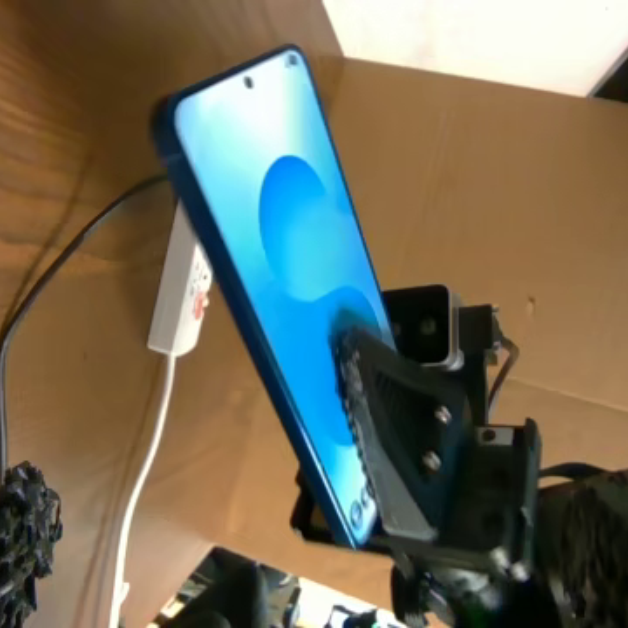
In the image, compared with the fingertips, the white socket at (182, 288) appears higher.
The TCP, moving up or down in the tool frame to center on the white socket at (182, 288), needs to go 11.5 cm down.
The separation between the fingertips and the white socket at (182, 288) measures 39.1 cm.
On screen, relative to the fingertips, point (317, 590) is lower.
